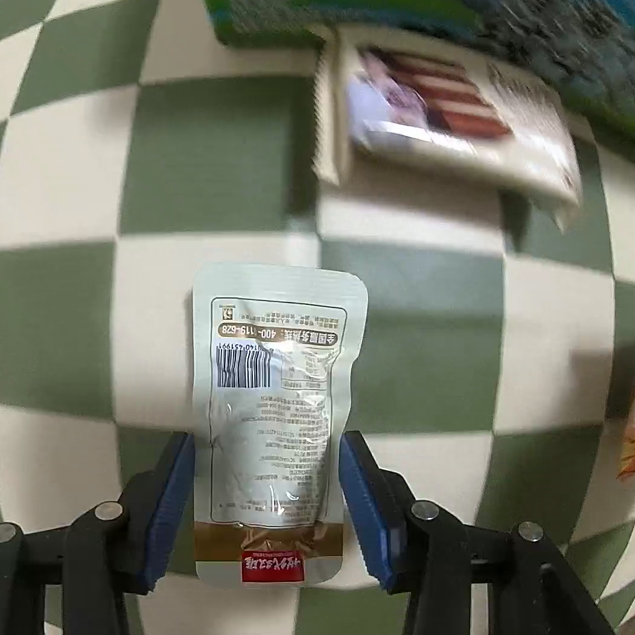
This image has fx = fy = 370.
The distance separating the green-and-cream checkered cloth located at (51, 319) and the pale white snack pouch located at (274, 414) is roughly 4 inches.
Checking the pale white snack pouch against the green-and-cream checkered cloth, the farther from the camera turns out to be the green-and-cream checkered cloth.
Measured across, the pale white snack pouch comes to 2 inches.
The camera sees the cream Franzzi wafer pack at a depth of 4 inches.
